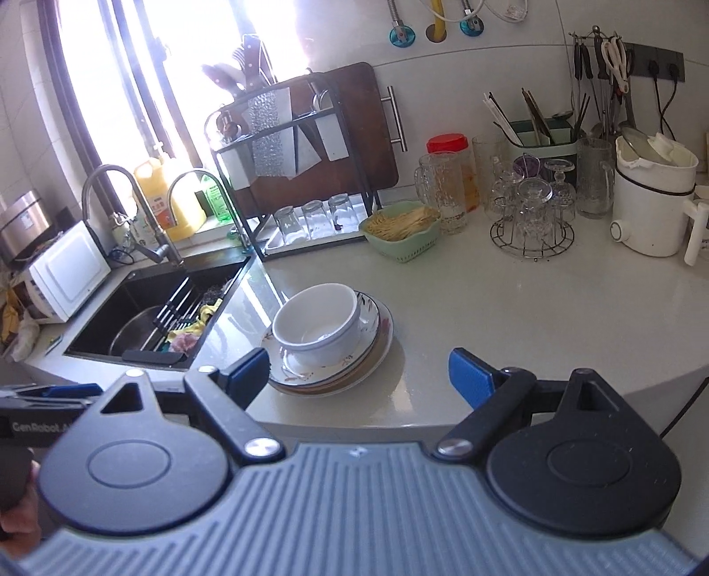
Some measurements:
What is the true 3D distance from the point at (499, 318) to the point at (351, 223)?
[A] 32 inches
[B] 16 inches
[B]
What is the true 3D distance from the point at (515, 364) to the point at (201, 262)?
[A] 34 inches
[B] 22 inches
[A]
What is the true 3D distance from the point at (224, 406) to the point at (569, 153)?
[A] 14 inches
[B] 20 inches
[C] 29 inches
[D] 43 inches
[C]
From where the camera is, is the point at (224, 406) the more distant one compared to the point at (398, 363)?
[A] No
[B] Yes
[A]
